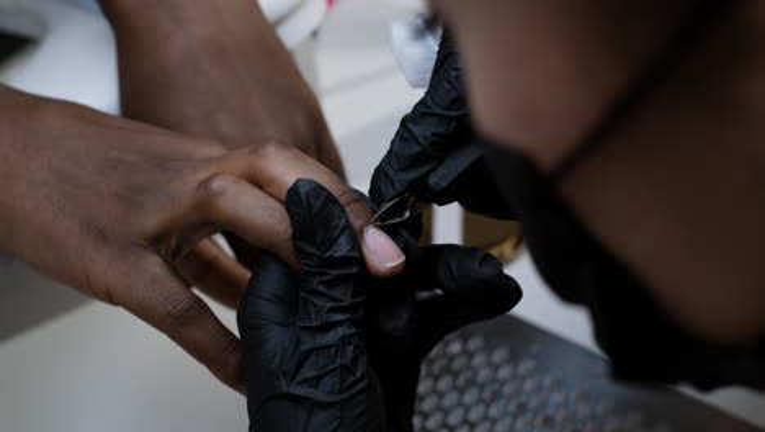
- Give an estimate of the distance between pixel (509, 138) and the black latex glove at pixel (440, 149). (Unit: inches) Tell me briefly.
- Approximately 5.7 inches.
- For the black latex glove at pixel (440, 149) and pixel (680, 117), which is farther from the camera? Answer in a sentence.
- It would be the black latex glove at pixel (440, 149).
- What is the depth value of pixel (509, 138), in inches? Tell me briefly.
- Somewhere near 13.2 inches.
- What distance is pixel (115, 87) from the camera at, in inches? Answer in a sentence.
- Pixel (115, 87) sits about 24.1 inches away.
- Camera distance of pixel (692, 162), in inches? Tell me briefly.
- Approximately 12.4 inches.
